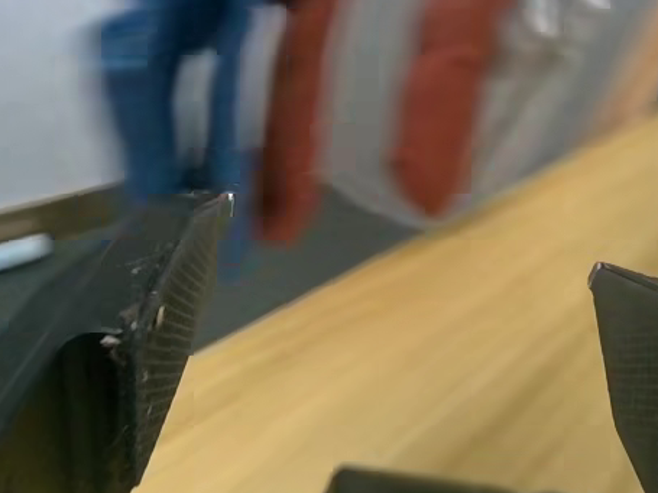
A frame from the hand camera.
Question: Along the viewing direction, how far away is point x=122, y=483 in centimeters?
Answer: 7.3

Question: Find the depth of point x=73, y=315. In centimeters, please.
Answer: 6.4

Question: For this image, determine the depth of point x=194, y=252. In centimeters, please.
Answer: 8.1

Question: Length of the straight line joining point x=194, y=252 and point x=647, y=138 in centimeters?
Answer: 49.9

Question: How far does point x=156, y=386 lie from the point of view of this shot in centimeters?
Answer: 7.3

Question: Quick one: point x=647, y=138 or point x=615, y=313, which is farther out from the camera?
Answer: point x=647, y=138

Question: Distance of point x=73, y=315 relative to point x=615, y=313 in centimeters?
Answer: 8.3

